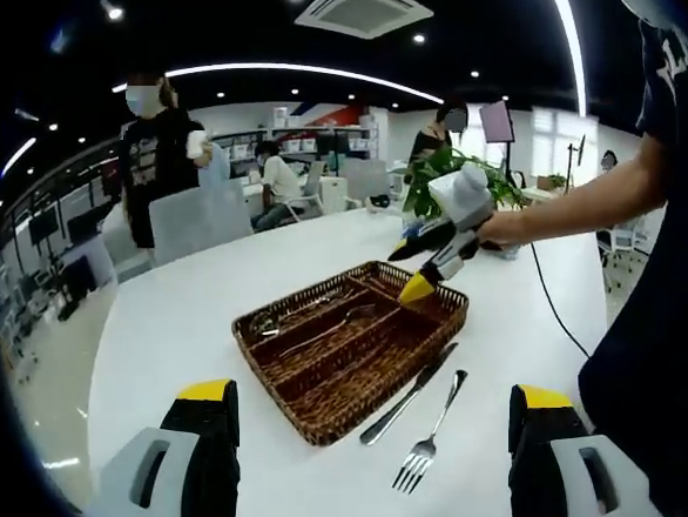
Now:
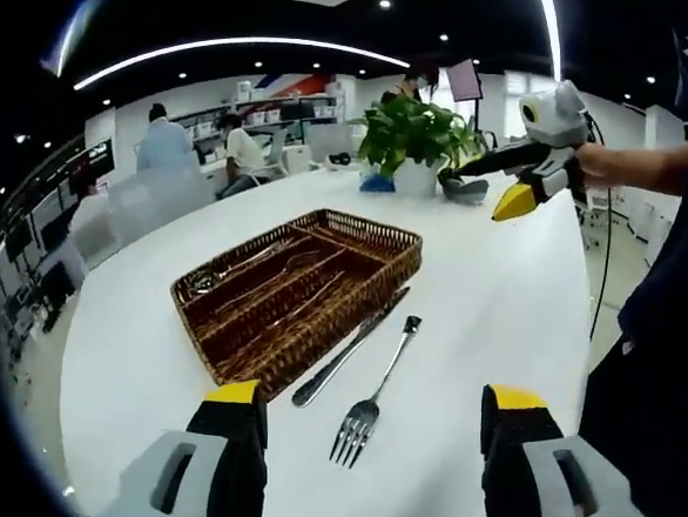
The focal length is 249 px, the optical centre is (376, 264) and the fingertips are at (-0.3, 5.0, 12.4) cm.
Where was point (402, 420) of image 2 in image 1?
[454, 455]
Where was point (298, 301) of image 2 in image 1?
[360, 352]
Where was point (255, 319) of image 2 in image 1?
[323, 367]
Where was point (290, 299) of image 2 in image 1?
[354, 350]
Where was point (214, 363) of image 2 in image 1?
[288, 405]
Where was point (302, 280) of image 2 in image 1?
[366, 334]
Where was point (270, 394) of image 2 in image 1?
[340, 433]
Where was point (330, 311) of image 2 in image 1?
[399, 367]
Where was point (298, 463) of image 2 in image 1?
[365, 491]
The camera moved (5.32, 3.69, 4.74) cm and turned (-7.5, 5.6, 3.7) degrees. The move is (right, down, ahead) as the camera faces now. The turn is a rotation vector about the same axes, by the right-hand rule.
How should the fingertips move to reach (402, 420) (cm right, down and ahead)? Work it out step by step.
Match in image 1: (454, 455)
Lens distortion: too large to triangulate
Depth ≈ 19.6 cm
Right of the camera ≈ 2.4 cm
Down from the camera ≈ 14.4 cm
Offset = (right, down, depth) − fingertips = (2.4, 14.4, 19.6) − (-0.3, 5.0, 12.4) = (2.7, 9.4, 7.2) cm
Between the fingers? no
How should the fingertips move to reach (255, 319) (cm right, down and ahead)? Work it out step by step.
Match in image 1: (323, 367)
Lens distortion: too large to triangulate
Depth ≈ 27.0 cm
Right of the camera ≈ -14.7 cm
Down from the camera ≈ 6.6 cm
Offset = (right, down, depth) − fingertips = (-14.7, 6.6, 27.0) − (-0.3, 5.0, 12.4) = (-14.4, 1.6, 14.6) cm
Between the fingers? no
